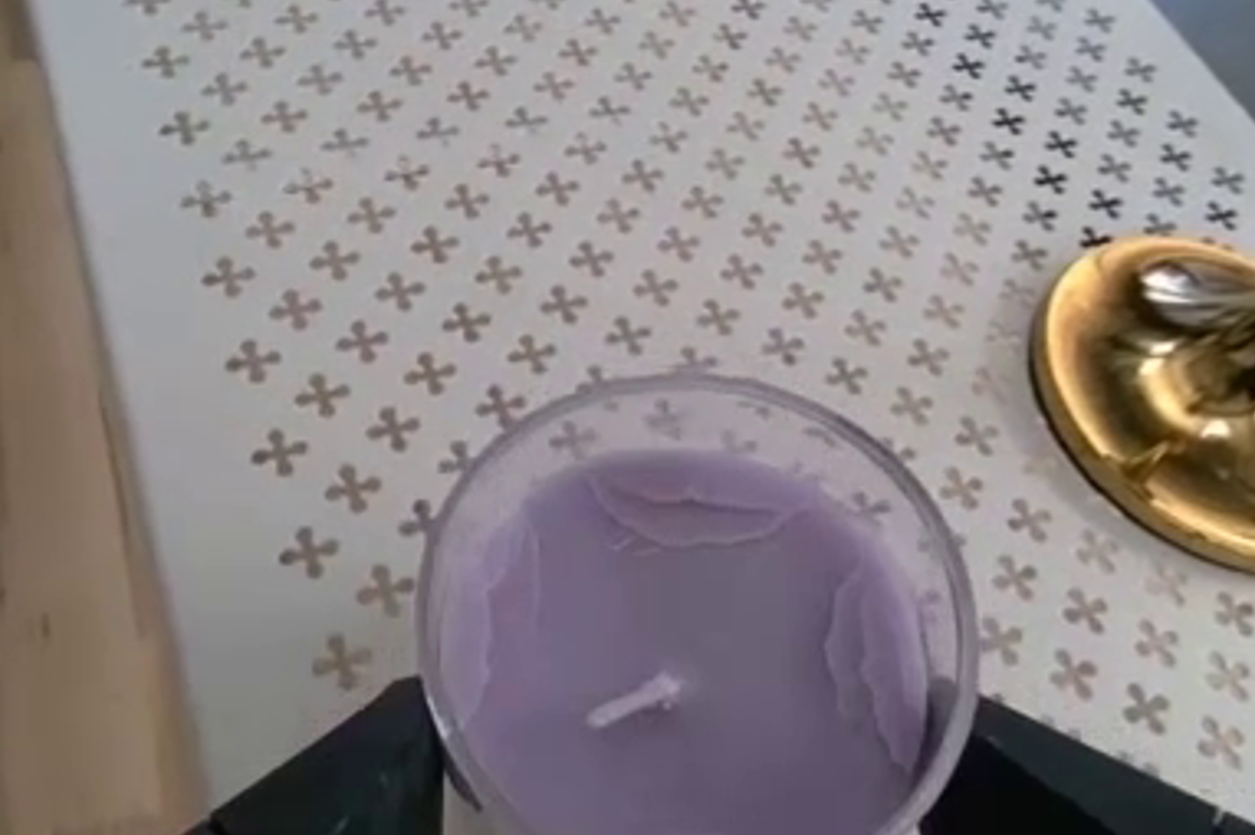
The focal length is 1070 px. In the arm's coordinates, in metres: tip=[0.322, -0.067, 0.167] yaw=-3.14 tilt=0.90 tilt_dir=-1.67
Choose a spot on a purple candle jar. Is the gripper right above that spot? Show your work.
Purple candle jar: pixel (694, 622)
Spot straight below the gripper: (699, 721)
Error right in the image ≈ -0.002 m
Error up in the image ≈ 0.006 m
Image right, in the arm's axes = (cos(yaw), sin(yaw)) = (cos(-3.14), sin(-3.14)) = (-1.000, -0.002)
Image up, in the arm's axes = (-sin(yaw), cos(yaw)) = (0.002, -1.000)
Move = error right × image right + error up × image up = -0.002 × (-1.000, -0.002) + 0.006 × (0.002, -1.000) = (0.002, -0.006) m
New position = tip + move = (0.322, -0.067) + (0.002, -0.006) = (0.324, -0.073) m
Length of the move = √(0.002² + (-0.006)²) = 0.006 m
Lined up (within 0.02 m)? 0.006 < 0.02, so yes
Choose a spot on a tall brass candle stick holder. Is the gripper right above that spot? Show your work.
Tall brass candle stick holder: pixel (1220, 392)
Spot straight below the gripper: (699, 721)
Error right in the image ≈ 0.090 m
Error up in the image ≈ 0.065 m
Image right, in the arm's axes = (cos(yaw), sin(yaw)) = (cos(-3.14), sin(-3.14)) = (-1.000, -0.002)
Image up, in the arm's axes = (-sin(yaw), cos(yaw)) = (0.002, -1.000)
Move = error right × image right + error up × image up = 0.090 × (-1.000, -0.002) + 0.065 × (0.002, -1.000) = (-0.090, -0.065) m
New position = tip + move = (0.322, -0.067) + (-0.090, -0.065) = (0.232, -0.132) m
Length of the move = √((-0.090)² + (-0.065)²) = 0.111 m
Lined up (within 0.02 m)? 0.111 ≥ 0.02, so no
